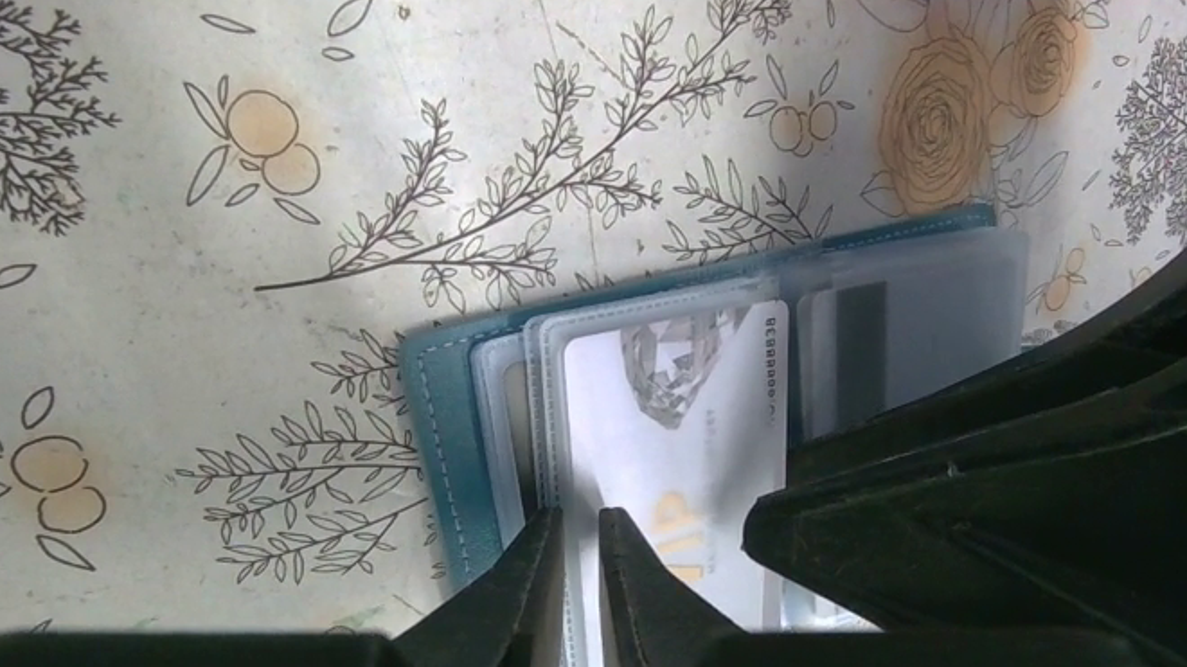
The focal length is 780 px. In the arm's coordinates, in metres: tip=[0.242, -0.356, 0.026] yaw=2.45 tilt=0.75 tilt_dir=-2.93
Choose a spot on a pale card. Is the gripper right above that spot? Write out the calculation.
Pale card: at (675, 425)
Spot straight below the gripper: (563, 499)
Gap right in the image ≈ 0.025 m
Gap up in the image ≈ 0.013 m
Image right, in the arm's axes = (cos(yaw), sin(yaw)) = (cos(2.45), sin(2.45)) = (-0.770, 0.638)
Image up, in the arm's axes = (-sin(yaw), cos(yaw)) = (-0.638, -0.770)
Move = gap right × image right + gap up × image up = 0.025 × (-0.770, 0.638) + 0.013 × (-0.638, -0.770) = (-0.028, 0.006) m
Goal = tip + move = (0.242, -0.356) + (-0.028, 0.006) = (0.214, -0.350) m
Distance to move = √((-0.028)² + 0.006²) = 0.029 m
Lined up (within 0.02 m)? 0.029 ≥ 0.02, so no
